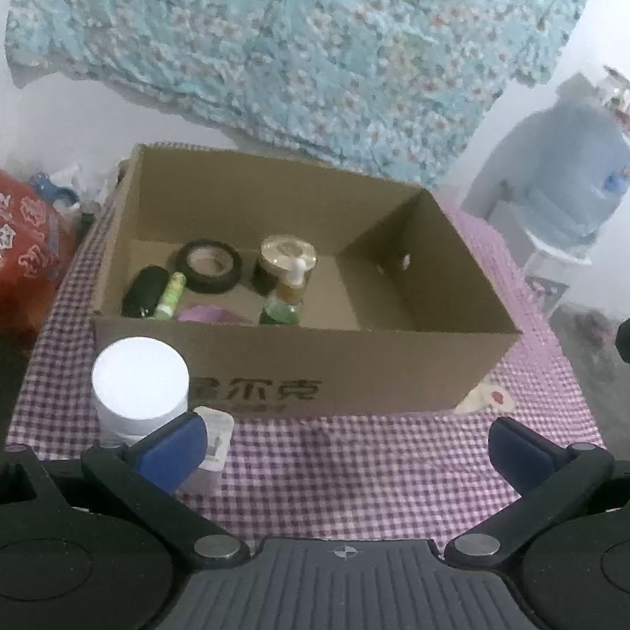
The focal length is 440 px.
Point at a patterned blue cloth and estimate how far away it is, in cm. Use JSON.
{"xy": [361, 49], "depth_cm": 85.3}
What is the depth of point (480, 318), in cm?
35.7
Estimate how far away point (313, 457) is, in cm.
29.9
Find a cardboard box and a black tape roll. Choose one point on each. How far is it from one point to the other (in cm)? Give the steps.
Cardboard box: at (361, 303), depth ≈ 43.8 cm
Black tape roll: at (210, 266), depth ≈ 39.9 cm
Gap in the image plane ≈ 14.5 cm
Depth gap = 43.8 − 39.9 = 3.9 cm
Distance = √(gap in the image plane² + depth gap²) = √(14.5² + 3.9²) = 15.0 cm
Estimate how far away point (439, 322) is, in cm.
40.9
